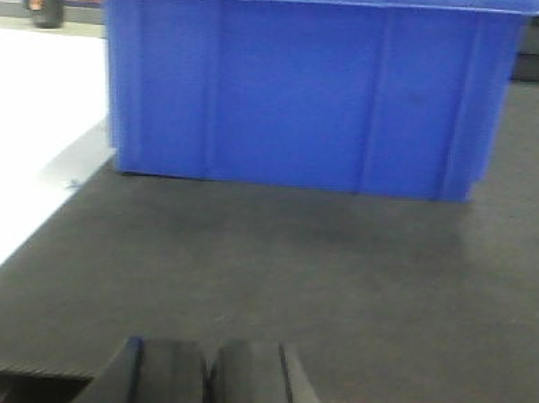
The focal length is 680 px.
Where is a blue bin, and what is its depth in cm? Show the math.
Pixel: (329, 74)
Edges: (109, 57), (506, 87)
Apparent size = √((506 − 109)² + (87 − 57)²) = 398 px
Physical size ≈ 31.5 cm
Distance from the camera = focal length × physical size ÷ apparent size = 680 × 31.5 ÷ 398 = 53.8 cm
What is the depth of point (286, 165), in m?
0.589
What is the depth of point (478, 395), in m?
0.344
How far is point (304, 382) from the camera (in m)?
0.110
